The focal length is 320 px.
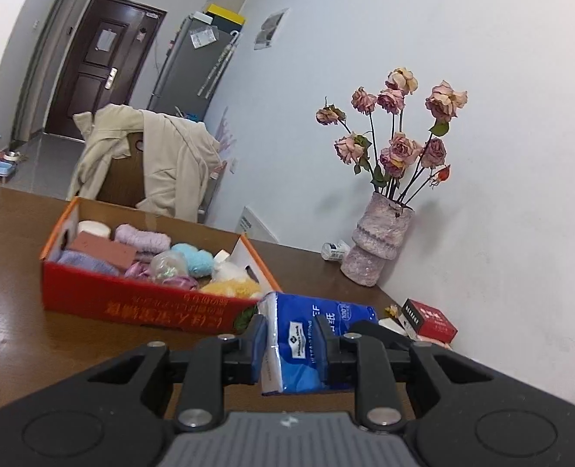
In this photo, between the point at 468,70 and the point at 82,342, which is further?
the point at 468,70

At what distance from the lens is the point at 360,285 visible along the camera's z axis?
0.84 meters

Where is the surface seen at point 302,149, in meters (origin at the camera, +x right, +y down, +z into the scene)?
(0.067, -0.366, 1.386)

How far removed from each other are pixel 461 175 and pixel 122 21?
472.1 cm

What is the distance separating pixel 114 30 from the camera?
3.37 m

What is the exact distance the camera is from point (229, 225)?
1.87 m

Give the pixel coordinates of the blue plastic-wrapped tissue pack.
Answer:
[314,340]

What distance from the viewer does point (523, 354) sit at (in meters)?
0.52

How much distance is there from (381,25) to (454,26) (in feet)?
1.25

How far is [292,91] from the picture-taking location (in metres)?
1.58

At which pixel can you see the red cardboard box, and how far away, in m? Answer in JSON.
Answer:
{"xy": [136, 301], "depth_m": 0.351}

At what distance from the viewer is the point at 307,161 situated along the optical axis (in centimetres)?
134.2

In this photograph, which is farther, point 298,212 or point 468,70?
point 298,212

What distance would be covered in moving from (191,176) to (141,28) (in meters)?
3.95

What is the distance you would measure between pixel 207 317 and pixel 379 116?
2.953 ft

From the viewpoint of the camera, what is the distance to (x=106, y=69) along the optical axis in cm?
358.3

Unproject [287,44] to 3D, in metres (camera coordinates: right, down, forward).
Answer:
(-0.002, -1.174, 1.762)

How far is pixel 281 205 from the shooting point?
1445mm

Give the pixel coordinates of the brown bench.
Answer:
(2, 318)

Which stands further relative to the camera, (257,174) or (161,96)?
(161,96)
